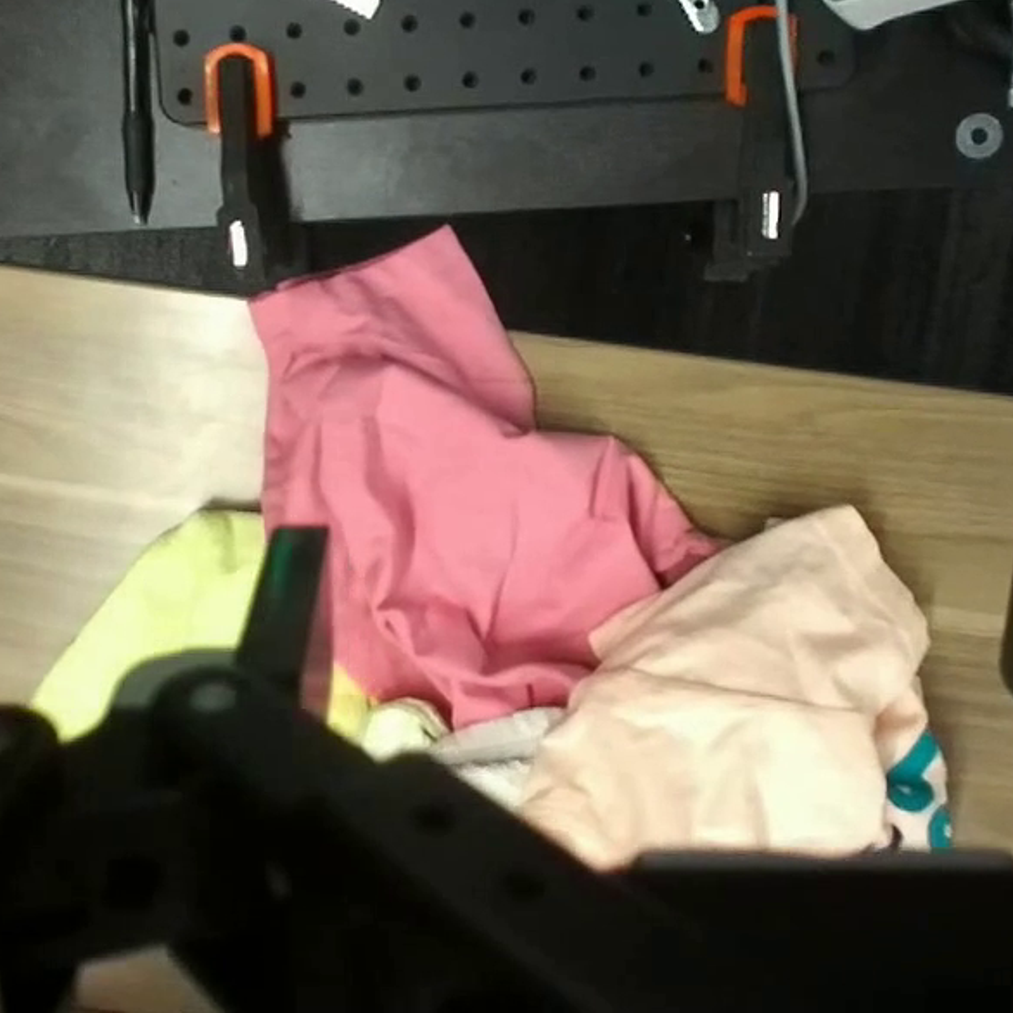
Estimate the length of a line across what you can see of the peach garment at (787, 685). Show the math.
Actual span ≈ 15.9 cm
Endpoints: (569, 705), (915, 674)
Span in pixels = √((915 − 569)² + (705 − 674)²) = 347 px
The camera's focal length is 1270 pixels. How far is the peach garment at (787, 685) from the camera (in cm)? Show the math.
Distance from the camera = focal length × actual span / span in pixels = 1270 × 15.9 / 347 = 58.2 cm
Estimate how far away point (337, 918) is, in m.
0.091
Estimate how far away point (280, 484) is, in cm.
60.5
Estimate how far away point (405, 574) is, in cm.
60.0
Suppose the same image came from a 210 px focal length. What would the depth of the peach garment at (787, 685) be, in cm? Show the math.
Distance from the camera = focal length × actual span / span in pixels = 210 × 15.9 / 347 = 9.6 cm
